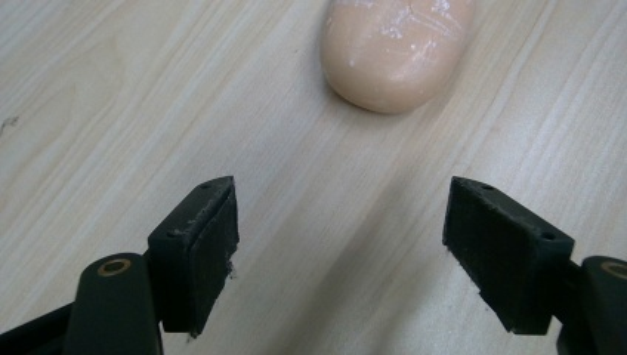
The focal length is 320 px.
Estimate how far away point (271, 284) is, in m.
0.131
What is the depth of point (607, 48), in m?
0.145
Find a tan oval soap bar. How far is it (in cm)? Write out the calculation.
Location: (392, 43)
Endpoints: (321, 56), (459, 56)
Apparent size = 459 - 321 = 138 px
Actual size ≈ 5.5 cm
Distance = focal length · actual size / apparent size = 320 · 5.5 / 138 = 12.8 cm
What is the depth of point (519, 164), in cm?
13.6
